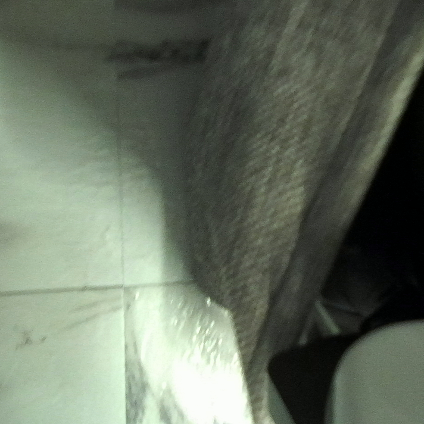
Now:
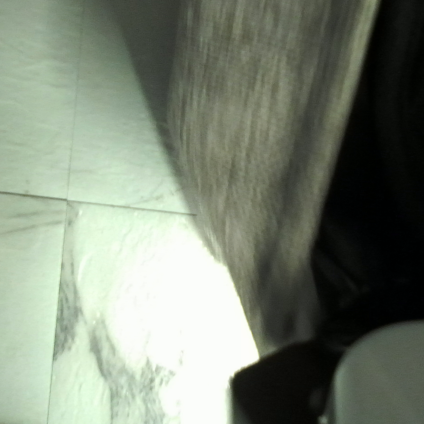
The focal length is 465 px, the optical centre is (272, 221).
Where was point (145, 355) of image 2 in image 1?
[212, 415]
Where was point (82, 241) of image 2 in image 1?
[142, 322]
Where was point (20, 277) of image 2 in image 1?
[88, 364]
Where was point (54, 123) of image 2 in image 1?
[103, 218]
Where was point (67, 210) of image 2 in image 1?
[124, 296]
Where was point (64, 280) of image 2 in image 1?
[129, 360]
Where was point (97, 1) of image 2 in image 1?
[130, 99]
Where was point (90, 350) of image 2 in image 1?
[160, 419]
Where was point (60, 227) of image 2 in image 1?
[120, 312]
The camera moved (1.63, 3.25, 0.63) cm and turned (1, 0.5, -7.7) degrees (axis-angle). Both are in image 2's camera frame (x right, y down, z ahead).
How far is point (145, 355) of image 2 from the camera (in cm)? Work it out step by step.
Match in image 1: (212, 415)
Lens distortion: small
Corrected for the turn = (212, 415) rotated by (-1, -0.5, 7.7) degrees = (181, 415)
Parallax in y = 415 - 355 = 60 px
Pixels from centre = 415 - 221 = 194 px
Depth = (focal length × move down - pixels from centre × move ahead) / parallax = (465 × 3.25 - 194 × 0.63) / 60 = (1511.25 - 122.22) / 60 = 1389.03 / 60 = 23.2 cm
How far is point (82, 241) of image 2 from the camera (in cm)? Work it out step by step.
Match in image 1: (142, 322)
Lens distortion: small
Corrected for the turn = (142, 322) rotated by (-1, -0.5, 7.7) degrees = (124, 312)
Parallax in y = 312 - 241 = 71 px
Pixels from centre = 312 - 221 = 91 px
Depth = (focal length × move down - pixels from centre × move ahead) / parallax = (465 × 3.25 - 91 × 0.63) / 71 = (1511.25 - 57.33) / 71 = 1453.92 / 71 = 20.5 cm
